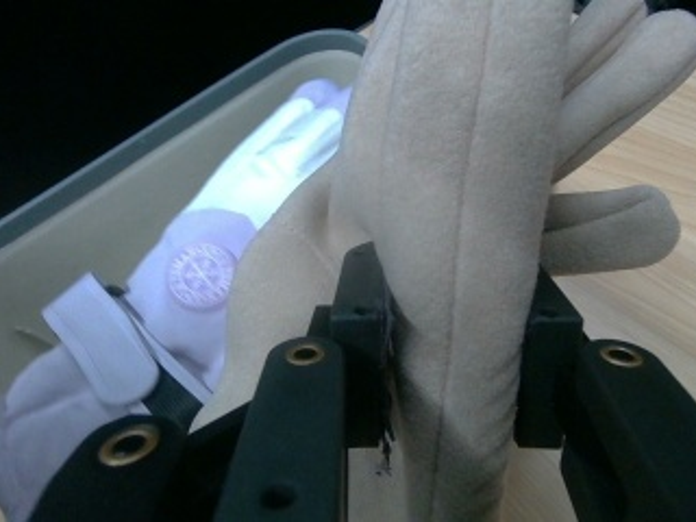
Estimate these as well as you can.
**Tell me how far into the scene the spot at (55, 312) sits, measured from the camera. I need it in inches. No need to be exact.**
I'd say 9 in.

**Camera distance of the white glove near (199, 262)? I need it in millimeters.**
Somewhere near 214 mm.

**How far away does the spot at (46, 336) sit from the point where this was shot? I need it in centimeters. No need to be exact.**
The depth is 29 cm.

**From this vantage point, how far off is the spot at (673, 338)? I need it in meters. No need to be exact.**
It's roughly 0.22 m from the lens.

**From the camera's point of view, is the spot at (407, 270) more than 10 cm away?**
Nope

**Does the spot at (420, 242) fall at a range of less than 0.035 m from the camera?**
Nope

